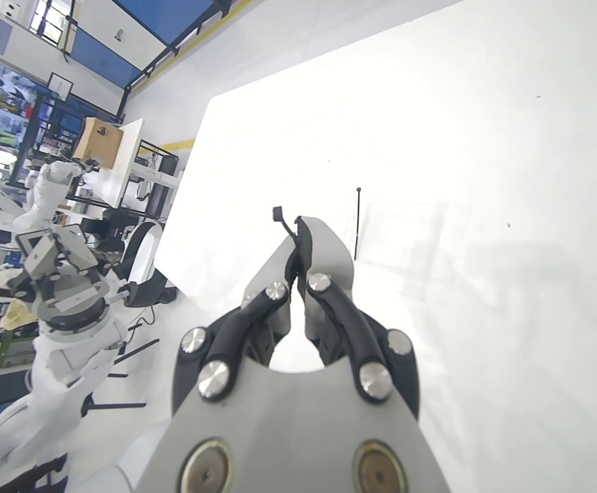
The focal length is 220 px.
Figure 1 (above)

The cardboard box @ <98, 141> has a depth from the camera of 1388 mm.
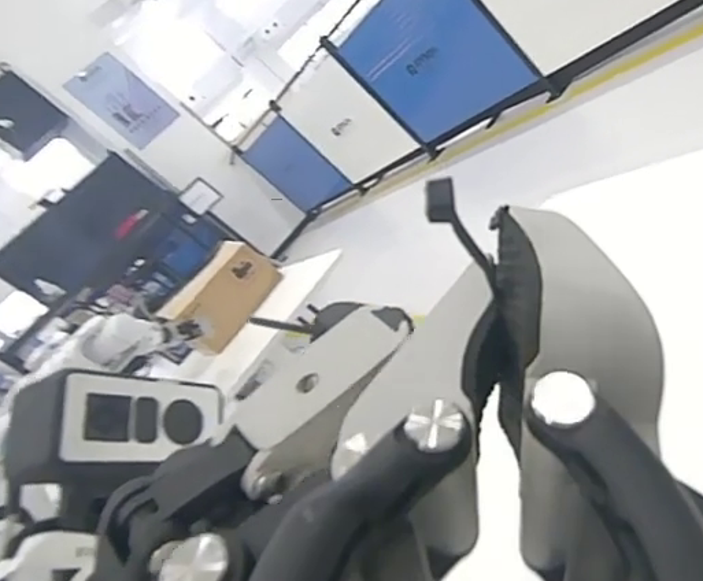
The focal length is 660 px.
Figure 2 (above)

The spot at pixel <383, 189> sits 4551 mm from the camera.
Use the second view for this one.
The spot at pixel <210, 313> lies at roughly 1861 mm from the camera.
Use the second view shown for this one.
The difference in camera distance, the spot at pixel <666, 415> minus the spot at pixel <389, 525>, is 268 mm.
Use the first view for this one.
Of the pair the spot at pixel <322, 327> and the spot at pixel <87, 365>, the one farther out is the spot at pixel <87, 365>.
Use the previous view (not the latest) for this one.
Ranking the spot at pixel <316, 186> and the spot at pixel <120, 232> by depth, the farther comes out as the spot at pixel <120, 232>.
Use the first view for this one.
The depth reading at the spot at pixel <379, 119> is 316 mm.
